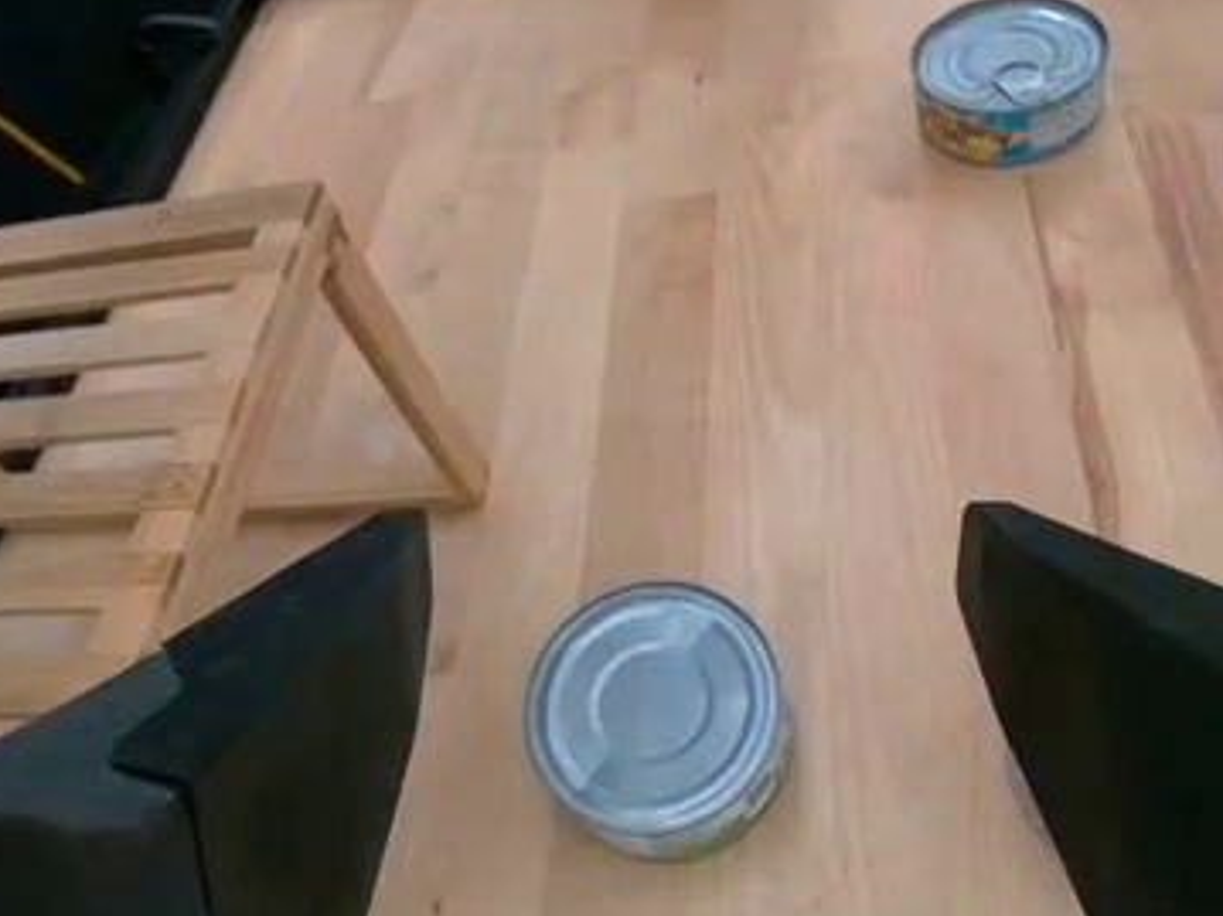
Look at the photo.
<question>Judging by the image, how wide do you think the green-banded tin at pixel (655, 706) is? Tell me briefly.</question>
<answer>I'd estimate 8.8 cm.</answer>
